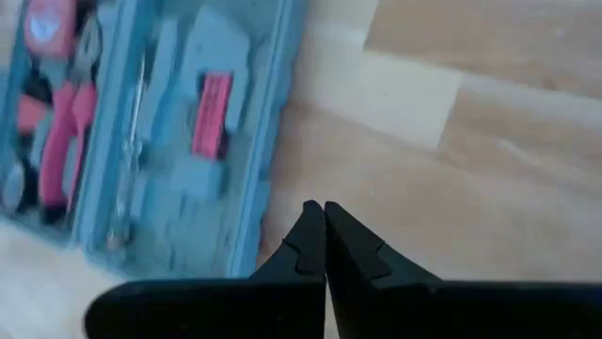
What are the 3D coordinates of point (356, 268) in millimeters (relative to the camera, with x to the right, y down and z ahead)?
(12, 22, 66)

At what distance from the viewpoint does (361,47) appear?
162mm

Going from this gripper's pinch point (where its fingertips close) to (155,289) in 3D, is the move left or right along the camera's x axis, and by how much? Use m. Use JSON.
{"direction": "left", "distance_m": 0.027}

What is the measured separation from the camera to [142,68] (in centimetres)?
20.1

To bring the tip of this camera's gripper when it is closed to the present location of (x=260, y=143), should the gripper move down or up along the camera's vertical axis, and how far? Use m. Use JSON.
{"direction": "up", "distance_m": 0.032}

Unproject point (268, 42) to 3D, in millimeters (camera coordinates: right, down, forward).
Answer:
(-18, -72, 173)

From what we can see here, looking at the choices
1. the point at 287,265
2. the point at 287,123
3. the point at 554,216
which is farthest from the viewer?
the point at 287,123

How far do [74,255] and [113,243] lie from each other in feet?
0.187

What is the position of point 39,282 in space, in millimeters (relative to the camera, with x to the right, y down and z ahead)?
(-219, 95, 255)

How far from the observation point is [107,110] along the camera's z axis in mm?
203

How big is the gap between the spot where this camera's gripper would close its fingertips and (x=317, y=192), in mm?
57

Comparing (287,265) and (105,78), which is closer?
(287,265)

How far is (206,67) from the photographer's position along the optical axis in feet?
0.595

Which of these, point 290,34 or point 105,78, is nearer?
point 290,34

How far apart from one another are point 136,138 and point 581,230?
23.7 cm

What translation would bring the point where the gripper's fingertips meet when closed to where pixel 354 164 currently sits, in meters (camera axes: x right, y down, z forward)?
(0.018, -0.021, 0.049)

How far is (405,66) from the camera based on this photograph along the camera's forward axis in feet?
0.499

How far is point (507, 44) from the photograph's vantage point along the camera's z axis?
0.135 metres

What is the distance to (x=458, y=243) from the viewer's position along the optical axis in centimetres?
13.7

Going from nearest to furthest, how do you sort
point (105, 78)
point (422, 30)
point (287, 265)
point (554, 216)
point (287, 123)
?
point (287, 265), point (554, 216), point (422, 30), point (287, 123), point (105, 78)

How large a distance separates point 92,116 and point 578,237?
0.928 ft

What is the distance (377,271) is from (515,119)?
11.5cm

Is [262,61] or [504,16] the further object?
[262,61]

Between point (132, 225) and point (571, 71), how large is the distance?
0.254m

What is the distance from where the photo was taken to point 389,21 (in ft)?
0.514

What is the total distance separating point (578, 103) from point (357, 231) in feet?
0.383

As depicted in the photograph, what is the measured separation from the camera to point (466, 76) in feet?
0.463
